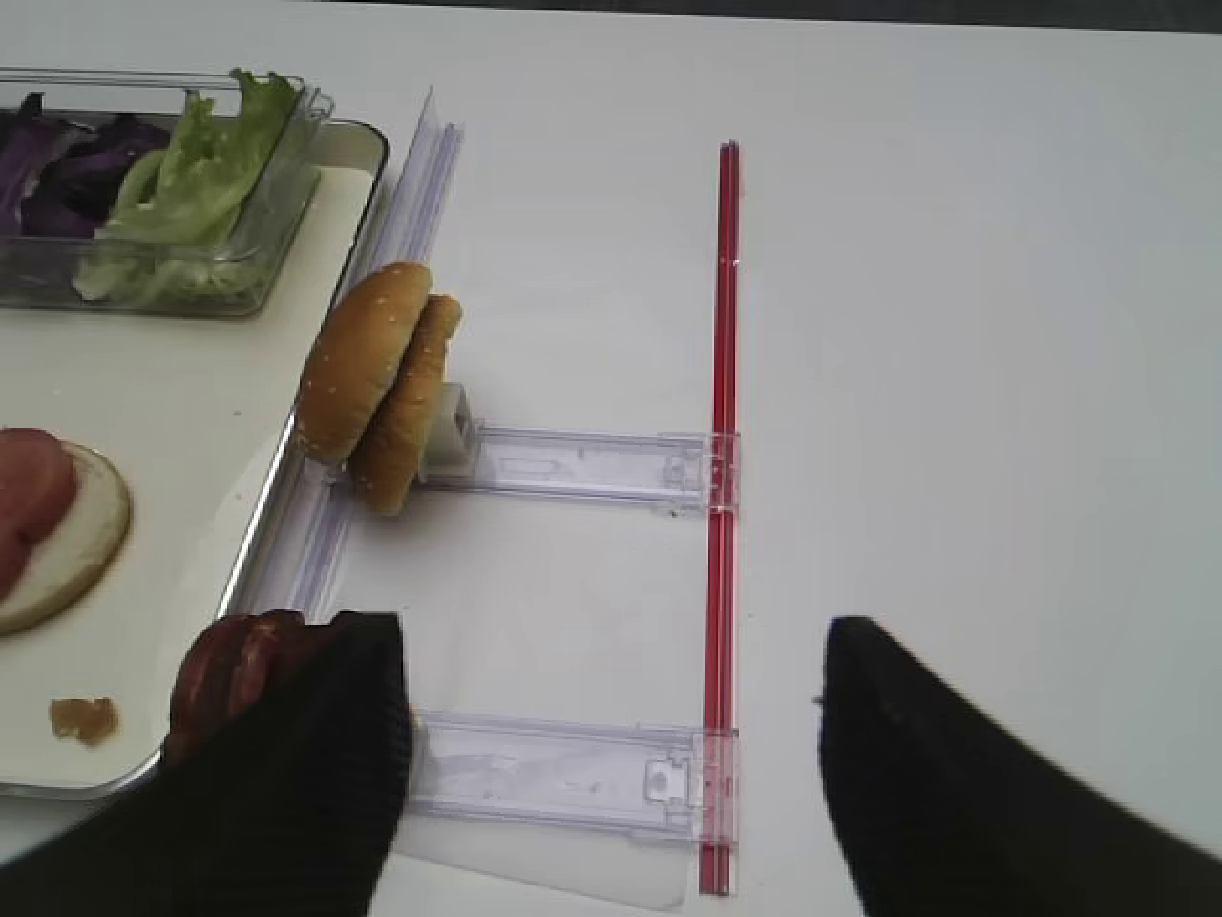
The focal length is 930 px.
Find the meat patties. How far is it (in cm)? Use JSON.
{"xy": [237, 667], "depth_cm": 29.1}
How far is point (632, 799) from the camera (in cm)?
32.4
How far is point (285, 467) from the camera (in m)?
0.39
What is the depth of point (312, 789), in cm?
8.8
